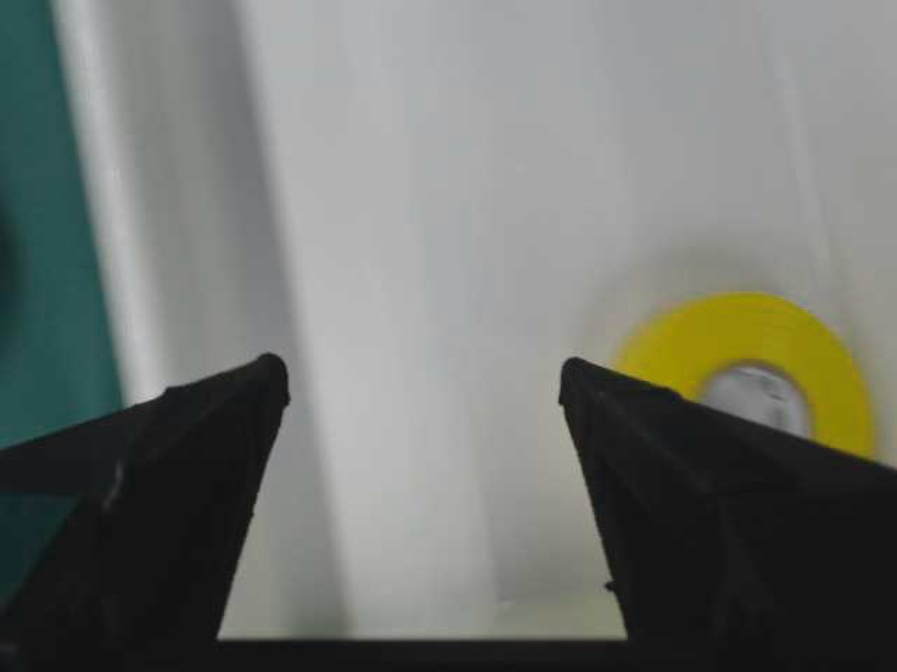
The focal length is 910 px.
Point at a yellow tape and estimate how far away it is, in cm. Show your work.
Pixel: (729, 336)
Opposite edges: (650, 319), (866, 392)
Size in the image = √((866 − 650)² + (392 − 319)²) = 228 px
True size ≈ 6.5 cm
Depth = focal length × true size ÷ size in the image = 910 × 6.5 ÷ 228 = 25.9 cm
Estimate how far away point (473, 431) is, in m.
0.253
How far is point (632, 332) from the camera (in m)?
0.263
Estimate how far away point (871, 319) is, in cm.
26.7
